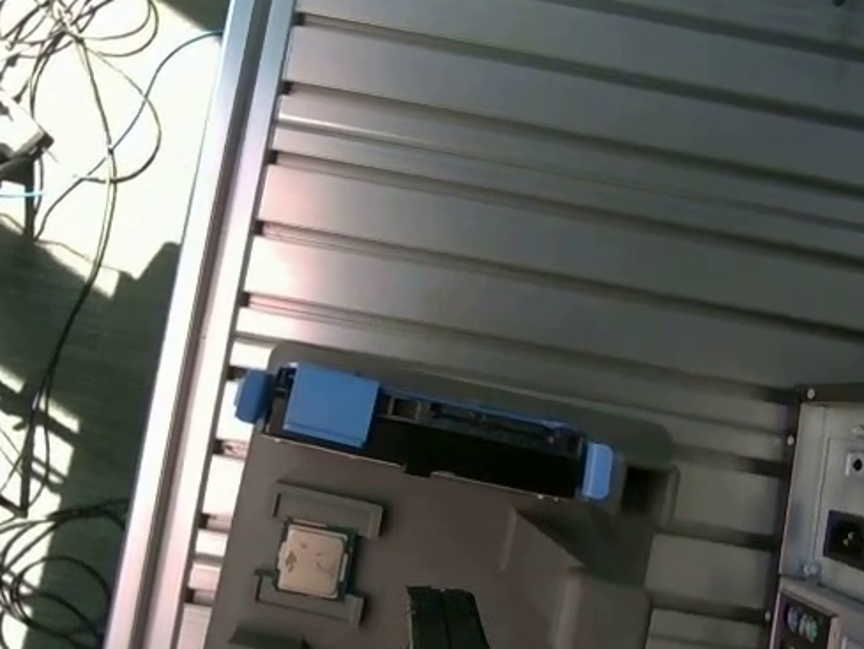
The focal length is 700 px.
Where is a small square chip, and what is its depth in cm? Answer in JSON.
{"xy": [315, 554], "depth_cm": 35.0}
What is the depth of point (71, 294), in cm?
121.0
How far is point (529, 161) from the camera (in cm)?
38.4
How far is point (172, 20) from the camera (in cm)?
123.0
